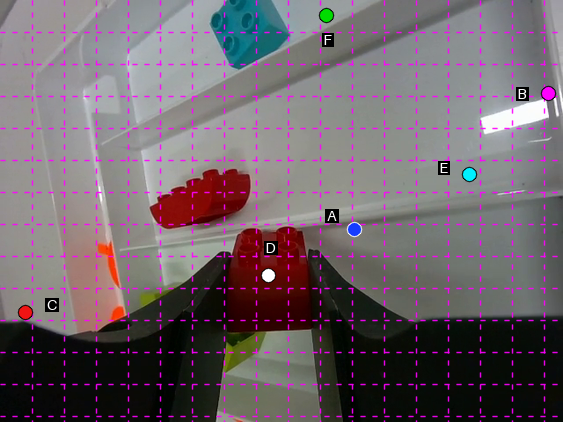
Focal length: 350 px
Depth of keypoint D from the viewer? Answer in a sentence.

In this image, the depth of keypoint D is roughly 5.0 inches.

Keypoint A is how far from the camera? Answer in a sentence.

The distance from the camera to keypoint A comes out to 6.9 inches.

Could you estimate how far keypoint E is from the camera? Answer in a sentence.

Along the camera's viewing axis, keypoint E is 5.6 inches out.

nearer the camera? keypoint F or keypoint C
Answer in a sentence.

Of keypoint F and keypoint C, the one in front from the camera's view is keypoint F.

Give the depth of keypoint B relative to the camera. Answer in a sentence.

Along the camera's viewing axis, keypoint B is 4.8 inches out.

